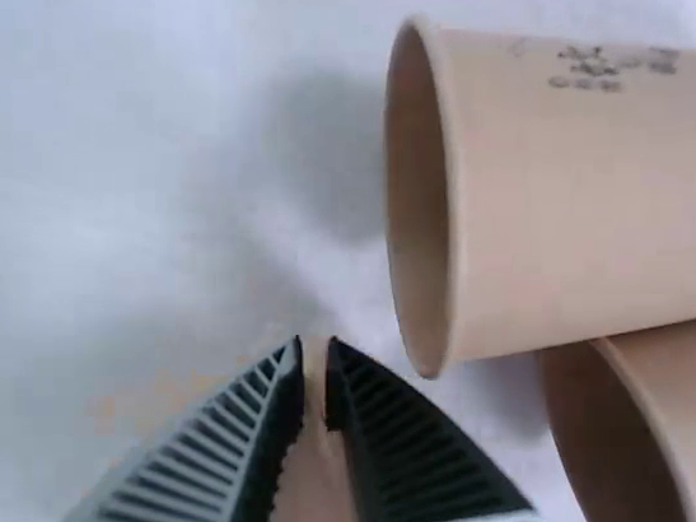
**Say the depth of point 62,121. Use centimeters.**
about 13.5 cm

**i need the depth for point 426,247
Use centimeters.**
about 14.5 cm

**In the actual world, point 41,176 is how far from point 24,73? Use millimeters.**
about 25 mm

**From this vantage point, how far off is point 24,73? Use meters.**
about 0.129 m

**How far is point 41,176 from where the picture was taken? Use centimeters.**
about 14.0 cm

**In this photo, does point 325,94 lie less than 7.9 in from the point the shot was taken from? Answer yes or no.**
yes

